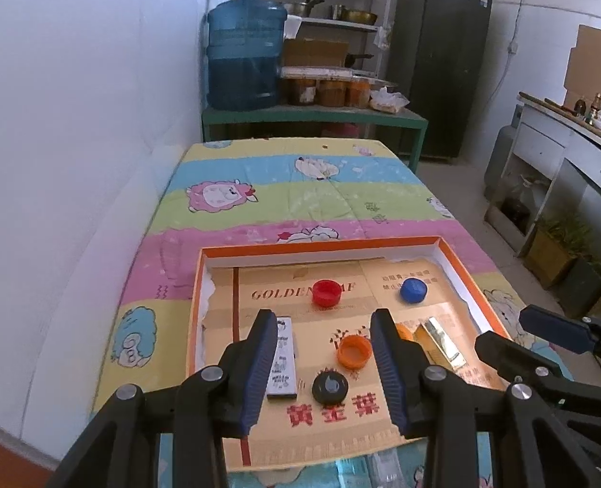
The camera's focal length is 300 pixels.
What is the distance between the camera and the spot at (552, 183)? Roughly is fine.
Approx. 36 inches
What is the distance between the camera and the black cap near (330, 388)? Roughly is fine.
Approx. 9 inches
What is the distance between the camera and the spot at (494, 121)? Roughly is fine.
Approx. 68 inches
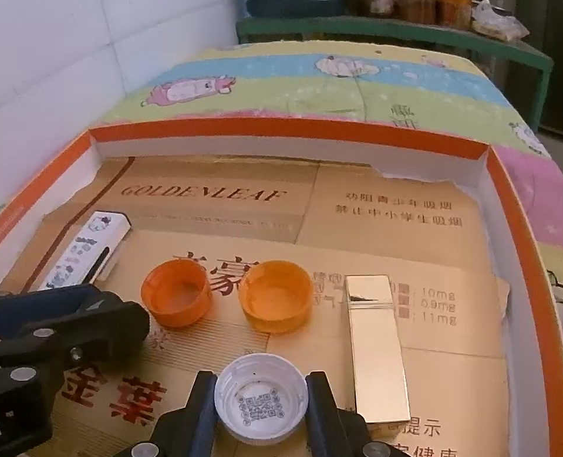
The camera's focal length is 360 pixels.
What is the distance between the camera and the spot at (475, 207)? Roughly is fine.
Approx. 8 inches
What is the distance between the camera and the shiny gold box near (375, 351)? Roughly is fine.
Approx. 5 inches
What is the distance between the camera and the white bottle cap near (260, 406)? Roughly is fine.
Approx. 4 inches
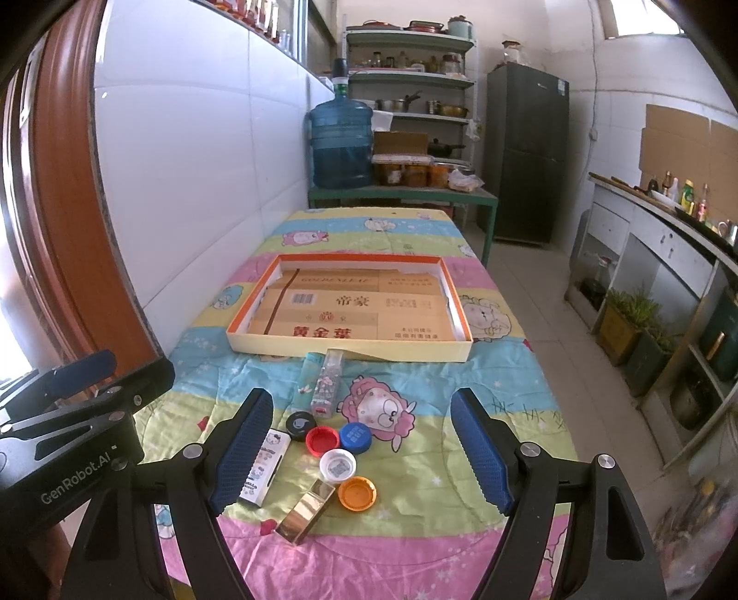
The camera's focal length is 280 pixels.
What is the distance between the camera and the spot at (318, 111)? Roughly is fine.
Approx. 36 inches
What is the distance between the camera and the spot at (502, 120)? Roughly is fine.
Approx. 59 inches
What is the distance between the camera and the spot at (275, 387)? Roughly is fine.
Approx. 12 inches
